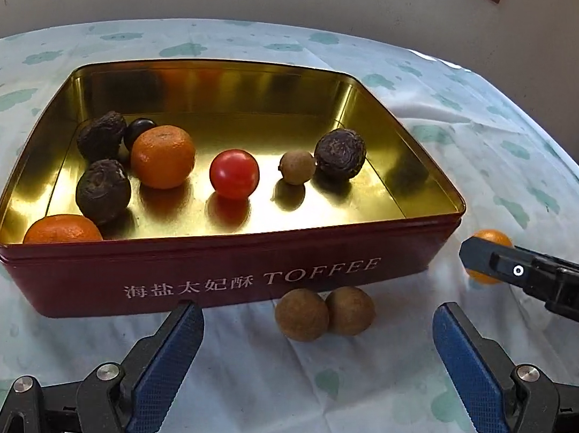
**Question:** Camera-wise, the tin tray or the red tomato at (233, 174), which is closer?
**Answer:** tin tray

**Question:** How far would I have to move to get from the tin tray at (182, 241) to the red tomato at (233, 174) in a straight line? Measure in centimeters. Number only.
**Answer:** 8.0

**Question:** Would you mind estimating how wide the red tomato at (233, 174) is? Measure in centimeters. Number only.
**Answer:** 2.9

